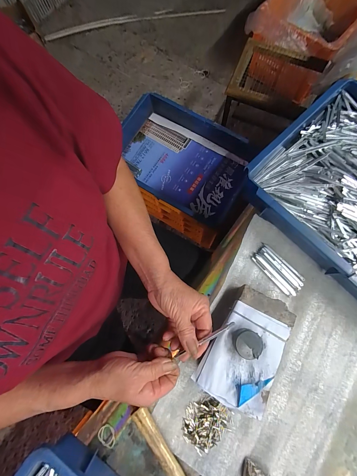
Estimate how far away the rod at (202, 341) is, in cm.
29.7
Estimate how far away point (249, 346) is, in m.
0.323
